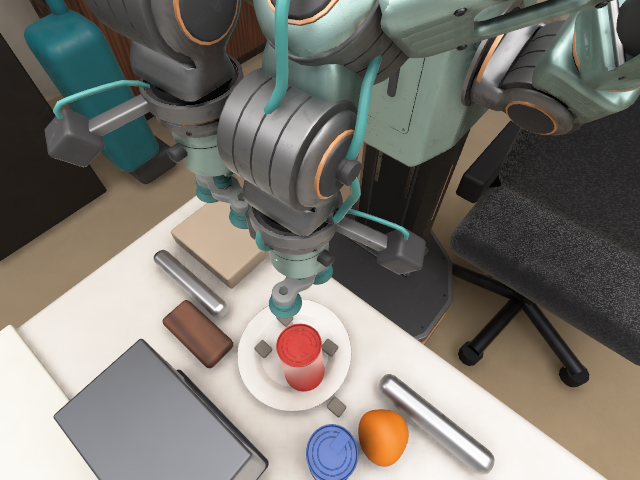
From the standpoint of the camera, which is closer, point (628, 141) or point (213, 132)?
point (213, 132)

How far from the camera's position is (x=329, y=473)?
0.450m

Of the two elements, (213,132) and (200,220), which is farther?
(200,220)

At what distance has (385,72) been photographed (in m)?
0.228

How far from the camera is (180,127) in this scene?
0.862 feet

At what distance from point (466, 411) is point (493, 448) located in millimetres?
56

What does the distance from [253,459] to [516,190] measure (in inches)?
26.37

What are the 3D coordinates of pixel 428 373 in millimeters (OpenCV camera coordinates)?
(169, 208, 608)

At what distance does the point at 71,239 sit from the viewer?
163.0cm

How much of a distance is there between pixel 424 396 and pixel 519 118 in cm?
41.0

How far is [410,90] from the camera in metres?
0.542

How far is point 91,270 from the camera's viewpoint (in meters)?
1.545

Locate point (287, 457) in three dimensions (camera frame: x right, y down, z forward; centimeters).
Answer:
(-4.5, 30.3, 54.4)

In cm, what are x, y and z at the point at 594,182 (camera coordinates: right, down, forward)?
(46.3, -9.7, 65.9)

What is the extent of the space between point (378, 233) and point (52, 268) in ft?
5.540

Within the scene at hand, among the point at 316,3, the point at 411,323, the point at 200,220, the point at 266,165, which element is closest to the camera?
the point at 316,3

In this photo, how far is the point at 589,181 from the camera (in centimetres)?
66.4

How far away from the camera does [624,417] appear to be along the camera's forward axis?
1.235m

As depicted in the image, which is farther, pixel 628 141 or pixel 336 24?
pixel 628 141

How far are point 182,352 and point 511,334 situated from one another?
1191 mm

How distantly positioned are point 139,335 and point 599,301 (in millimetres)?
990

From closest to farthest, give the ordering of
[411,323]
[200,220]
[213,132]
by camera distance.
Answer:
[213,132] < [200,220] < [411,323]

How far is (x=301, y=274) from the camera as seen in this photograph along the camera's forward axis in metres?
0.324
